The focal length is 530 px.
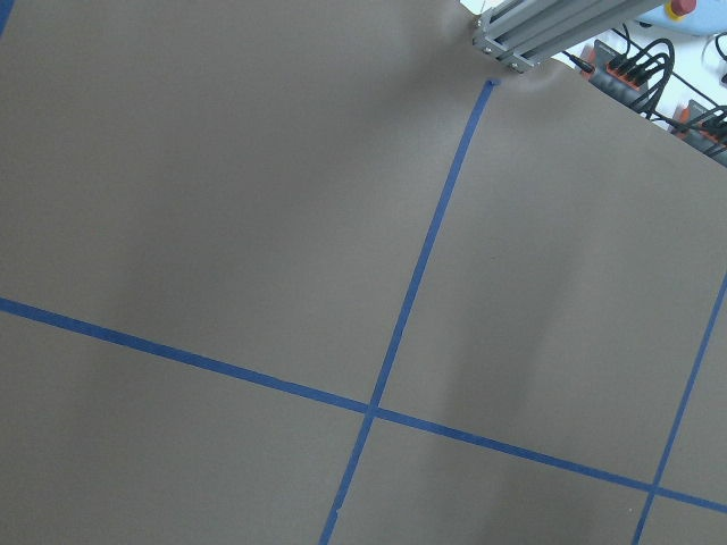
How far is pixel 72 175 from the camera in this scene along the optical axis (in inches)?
16.64

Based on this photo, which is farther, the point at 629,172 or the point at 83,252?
the point at 629,172

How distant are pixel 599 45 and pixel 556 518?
580 millimetres

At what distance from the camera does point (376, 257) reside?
509 mm

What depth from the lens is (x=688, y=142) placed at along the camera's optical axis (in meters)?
0.737

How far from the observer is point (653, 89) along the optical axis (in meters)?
0.662

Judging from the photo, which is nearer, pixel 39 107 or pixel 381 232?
pixel 39 107

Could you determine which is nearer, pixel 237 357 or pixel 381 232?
pixel 237 357

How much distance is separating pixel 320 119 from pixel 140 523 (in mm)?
393

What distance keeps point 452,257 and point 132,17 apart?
0.354 metres

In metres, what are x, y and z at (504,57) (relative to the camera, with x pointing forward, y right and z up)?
(0.517, 0.139, 0.213)

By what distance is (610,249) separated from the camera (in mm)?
594

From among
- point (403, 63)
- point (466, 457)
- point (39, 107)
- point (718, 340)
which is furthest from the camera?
point (718, 340)

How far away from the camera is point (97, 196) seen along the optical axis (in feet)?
1.410

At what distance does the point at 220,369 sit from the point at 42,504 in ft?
0.586

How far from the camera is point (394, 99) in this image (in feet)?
1.642

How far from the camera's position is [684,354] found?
0.644 m

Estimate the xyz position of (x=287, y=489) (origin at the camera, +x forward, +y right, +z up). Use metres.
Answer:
(0.501, -0.072, -0.204)

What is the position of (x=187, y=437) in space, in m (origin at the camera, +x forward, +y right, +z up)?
(0.468, -0.156, -0.145)

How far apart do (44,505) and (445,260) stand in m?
0.416

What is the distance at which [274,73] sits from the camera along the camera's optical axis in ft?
1.523

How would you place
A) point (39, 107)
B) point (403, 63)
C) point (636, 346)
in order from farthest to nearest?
point (636, 346) > point (403, 63) > point (39, 107)

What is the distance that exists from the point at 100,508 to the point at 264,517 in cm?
14.2
